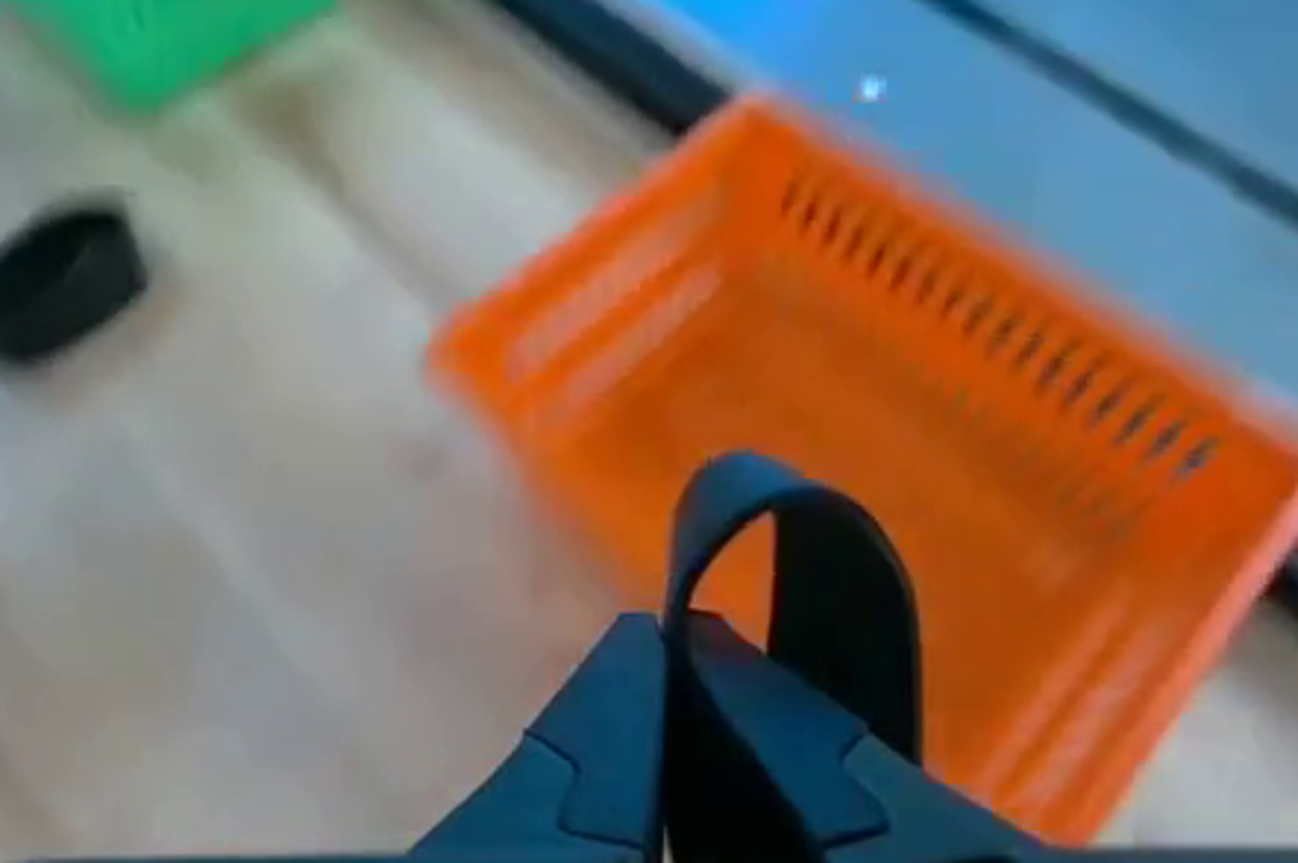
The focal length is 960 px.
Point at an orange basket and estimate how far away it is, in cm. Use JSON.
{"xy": [776, 312], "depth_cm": 26.6}
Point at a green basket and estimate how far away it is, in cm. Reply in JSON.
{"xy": [154, 22], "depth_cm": 28.7}
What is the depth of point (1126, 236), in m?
1.06
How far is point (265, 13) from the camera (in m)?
0.31
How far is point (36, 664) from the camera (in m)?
0.22
